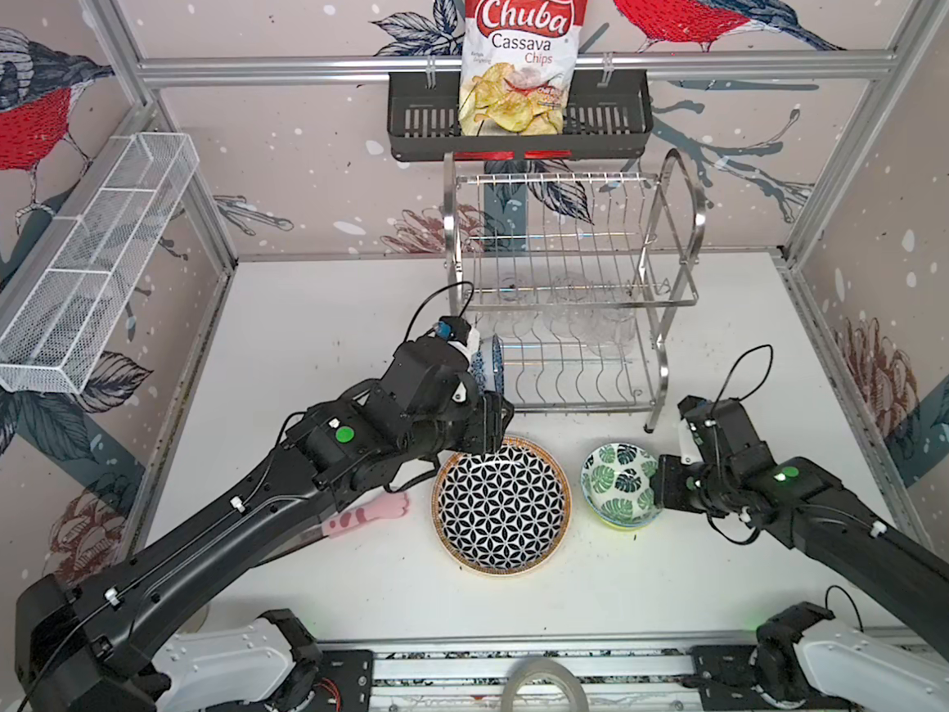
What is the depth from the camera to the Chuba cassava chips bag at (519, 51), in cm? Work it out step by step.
Physical span: about 16.7 cm
Edge pixels: (462, 44), (576, 58)
Apparent span = sqrt((576 - 462)^2 + (58 - 44)^2) = 115 px
Focal length: about 590 px
Depth = focal length * physical span / apparent span = 590 * 16.7 / 115 = 85.7 cm
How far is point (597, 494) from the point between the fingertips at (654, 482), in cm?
8.3
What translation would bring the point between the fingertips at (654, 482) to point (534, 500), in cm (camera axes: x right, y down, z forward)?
-17.0, 3.3, 2.0
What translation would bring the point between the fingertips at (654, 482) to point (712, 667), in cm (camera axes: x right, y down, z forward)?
4.3, 20.1, -10.7
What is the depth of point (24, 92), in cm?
75.4
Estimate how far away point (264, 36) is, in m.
0.924
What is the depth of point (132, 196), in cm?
89.5
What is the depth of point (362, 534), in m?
0.867
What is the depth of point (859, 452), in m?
0.957
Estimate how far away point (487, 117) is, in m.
0.893
